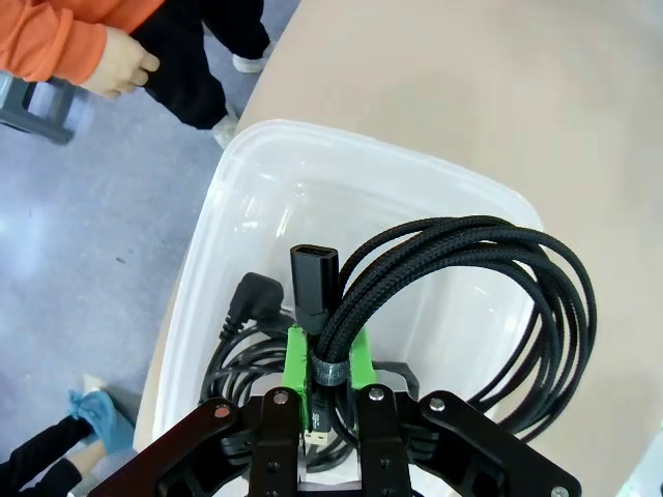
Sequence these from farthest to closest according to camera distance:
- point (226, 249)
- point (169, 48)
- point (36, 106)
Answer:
point (36, 106) → point (169, 48) → point (226, 249)

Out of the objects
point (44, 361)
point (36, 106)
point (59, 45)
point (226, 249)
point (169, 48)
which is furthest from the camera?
point (44, 361)

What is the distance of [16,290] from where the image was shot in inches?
54.61

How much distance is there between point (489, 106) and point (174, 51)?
50.2 centimetres

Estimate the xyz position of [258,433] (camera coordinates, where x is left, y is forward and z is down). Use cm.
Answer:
(1.8, 8.9, 4.6)

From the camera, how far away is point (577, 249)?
30.9 cm

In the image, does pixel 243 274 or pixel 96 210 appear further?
pixel 96 210

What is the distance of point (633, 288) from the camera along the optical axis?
11.90 inches

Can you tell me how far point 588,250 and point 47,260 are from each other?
184.4 cm

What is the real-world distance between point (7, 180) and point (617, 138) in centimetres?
221.5

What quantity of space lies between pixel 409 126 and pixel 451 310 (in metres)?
0.17

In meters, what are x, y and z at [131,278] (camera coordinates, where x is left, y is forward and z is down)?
(0.758, 1.299, 0.084)

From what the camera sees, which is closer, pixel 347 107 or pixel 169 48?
pixel 347 107

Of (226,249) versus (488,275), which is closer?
(226,249)

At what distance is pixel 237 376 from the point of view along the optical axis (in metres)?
0.27

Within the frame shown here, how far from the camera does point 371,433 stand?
89 mm

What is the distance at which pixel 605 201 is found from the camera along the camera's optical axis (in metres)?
0.30

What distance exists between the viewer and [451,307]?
0.32 meters

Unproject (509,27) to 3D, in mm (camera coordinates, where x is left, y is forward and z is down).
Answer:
(-184, 303, -234)

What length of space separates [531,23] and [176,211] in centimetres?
122.5

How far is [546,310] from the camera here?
0.458 ft

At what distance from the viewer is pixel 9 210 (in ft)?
4.49

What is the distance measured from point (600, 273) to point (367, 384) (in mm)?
322
